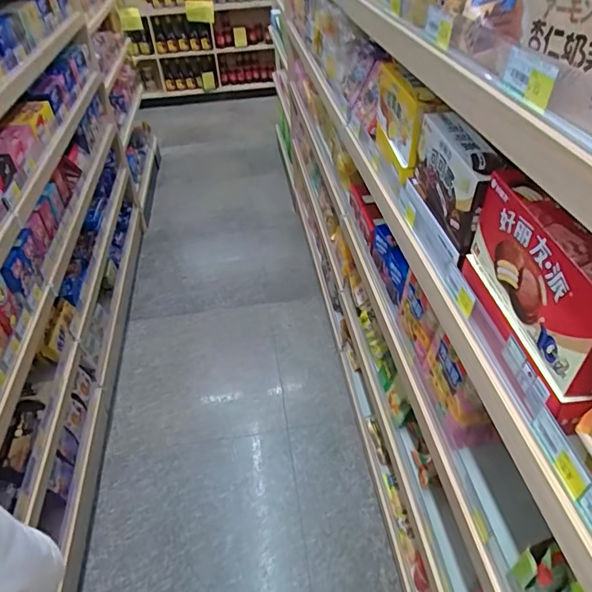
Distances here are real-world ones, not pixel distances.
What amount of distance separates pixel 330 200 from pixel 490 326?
1105mm

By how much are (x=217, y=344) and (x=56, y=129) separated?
90.6 cm

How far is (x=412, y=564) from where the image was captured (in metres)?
1.080

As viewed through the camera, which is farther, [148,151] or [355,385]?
[148,151]

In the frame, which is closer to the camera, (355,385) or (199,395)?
(355,385)

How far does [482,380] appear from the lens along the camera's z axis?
2.020 feet

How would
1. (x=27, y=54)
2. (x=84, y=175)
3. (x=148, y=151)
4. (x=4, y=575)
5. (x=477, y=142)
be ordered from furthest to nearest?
1. (x=148, y=151)
2. (x=84, y=175)
3. (x=27, y=54)
4. (x=477, y=142)
5. (x=4, y=575)

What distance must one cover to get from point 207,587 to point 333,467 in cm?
48.2

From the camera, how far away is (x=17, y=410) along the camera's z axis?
3.841 feet

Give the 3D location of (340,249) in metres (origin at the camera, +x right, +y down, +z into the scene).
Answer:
(0.141, -0.147, 1.487)

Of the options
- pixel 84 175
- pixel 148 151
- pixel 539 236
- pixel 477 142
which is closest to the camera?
pixel 539 236

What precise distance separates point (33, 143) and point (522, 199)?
4.154 feet

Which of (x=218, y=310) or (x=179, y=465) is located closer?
(x=179, y=465)

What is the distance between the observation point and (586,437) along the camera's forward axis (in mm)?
404

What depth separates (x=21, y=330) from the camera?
1.093 m

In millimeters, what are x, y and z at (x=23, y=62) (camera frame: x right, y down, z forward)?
(-705, -603, 1204)

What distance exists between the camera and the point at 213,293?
6.562 ft

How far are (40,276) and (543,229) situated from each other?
1.180 metres

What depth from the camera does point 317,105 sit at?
1.667m

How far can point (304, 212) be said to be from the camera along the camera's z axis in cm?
234.2

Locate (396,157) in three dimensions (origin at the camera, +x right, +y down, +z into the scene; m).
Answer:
(0.183, -0.252, 0.849)

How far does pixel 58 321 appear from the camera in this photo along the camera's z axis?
53.51 inches

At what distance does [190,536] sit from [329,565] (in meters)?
0.398
